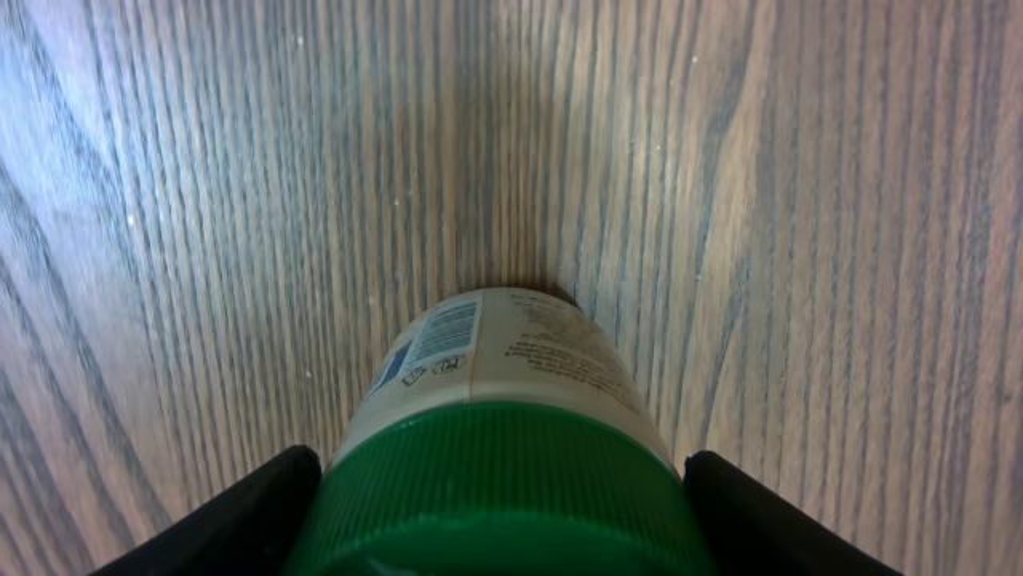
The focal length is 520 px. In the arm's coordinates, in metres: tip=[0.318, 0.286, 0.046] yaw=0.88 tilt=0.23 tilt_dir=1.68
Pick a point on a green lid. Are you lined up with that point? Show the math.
Green lid: at (502, 487)
Where the gripper would land: (477, 362)
Error right in the picture ≈ -0.005 m, ignoring height (the point only appears right of the landing spot because of the viewpoint)
Error up in the picture ≈ 0.018 m, ignoring height (the point only appears below the landing spot because of the viewpoint)
Picture right, in the arm's axes = (cos(yaw), sin(yaw)) = (cos(0.88), sin(0.88)) = (0.637, 0.771)
Picture up, in the arm's axes = (-sin(yaw), cos(yaw)) = (-0.771, 0.637)
Move = error right × picture right + error up × picture up = -0.005 × (0.637, 0.771) + 0.018 × (-0.771, 0.637) = (-0.017, 0.008) m
New position = tip + move = (0.318, 0.286) + (-0.017, 0.008) = (0.301, 0.294) m
Length of the move = √((-0.017)² + 0.008²) = 0.019 m
Lined up (within 0.02 m)? 0.019 < 0.02, so yes
